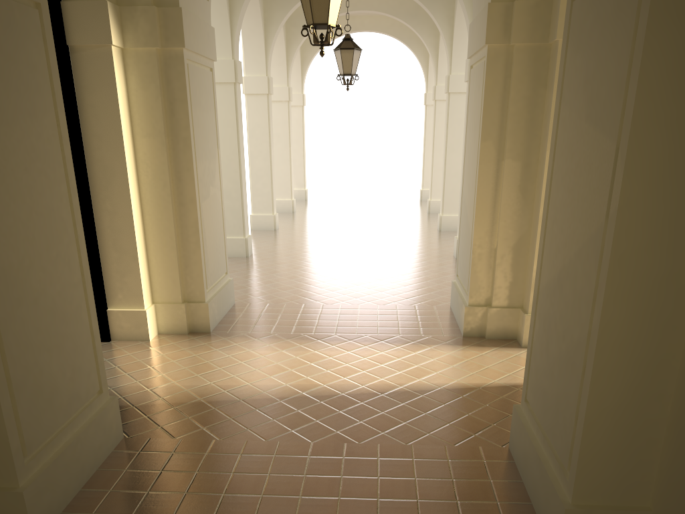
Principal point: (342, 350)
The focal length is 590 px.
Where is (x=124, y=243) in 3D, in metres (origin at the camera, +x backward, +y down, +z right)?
(-7.48, -1.36, -2.79)

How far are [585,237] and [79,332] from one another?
377 cm

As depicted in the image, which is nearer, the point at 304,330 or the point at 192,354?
the point at 192,354

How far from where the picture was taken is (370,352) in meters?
7.45

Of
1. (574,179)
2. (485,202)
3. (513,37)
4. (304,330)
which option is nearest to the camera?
(574,179)

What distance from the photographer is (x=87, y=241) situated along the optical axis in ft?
24.2

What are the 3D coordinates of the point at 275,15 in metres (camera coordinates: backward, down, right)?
(-14.86, -8.50, -1.71)

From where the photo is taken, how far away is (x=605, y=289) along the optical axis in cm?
322

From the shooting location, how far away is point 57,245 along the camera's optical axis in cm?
431

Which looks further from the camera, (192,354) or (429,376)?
(192,354)

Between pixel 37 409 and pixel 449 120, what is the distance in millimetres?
13987

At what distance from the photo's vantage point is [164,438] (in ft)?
17.6

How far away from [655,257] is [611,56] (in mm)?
1116

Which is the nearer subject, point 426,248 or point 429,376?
point 429,376

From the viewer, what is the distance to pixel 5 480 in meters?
3.89

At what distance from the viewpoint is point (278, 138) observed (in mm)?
19488

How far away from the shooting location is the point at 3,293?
369 centimetres

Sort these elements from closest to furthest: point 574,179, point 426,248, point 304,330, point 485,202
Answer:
1. point 574,179
2. point 485,202
3. point 304,330
4. point 426,248

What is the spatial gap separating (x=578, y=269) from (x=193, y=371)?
4615 millimetres

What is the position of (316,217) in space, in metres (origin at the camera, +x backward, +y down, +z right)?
(-19.06, -4.31, -0.84)

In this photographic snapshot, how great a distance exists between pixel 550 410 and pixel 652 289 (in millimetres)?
1253

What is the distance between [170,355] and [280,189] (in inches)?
546

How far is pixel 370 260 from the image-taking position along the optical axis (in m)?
12.7
